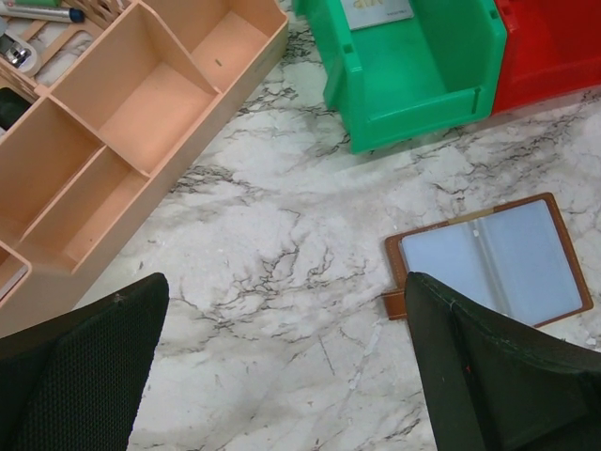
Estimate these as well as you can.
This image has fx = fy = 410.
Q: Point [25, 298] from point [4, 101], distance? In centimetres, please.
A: 16.3 centimetres
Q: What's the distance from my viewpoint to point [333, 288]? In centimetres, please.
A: 32.0 centimetres
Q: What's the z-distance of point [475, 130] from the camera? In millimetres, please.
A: 356 millimetres
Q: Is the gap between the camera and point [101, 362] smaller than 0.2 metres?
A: yes
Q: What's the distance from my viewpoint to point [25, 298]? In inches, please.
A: 9.0 inches
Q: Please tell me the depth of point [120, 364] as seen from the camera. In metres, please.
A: 0.109 metres
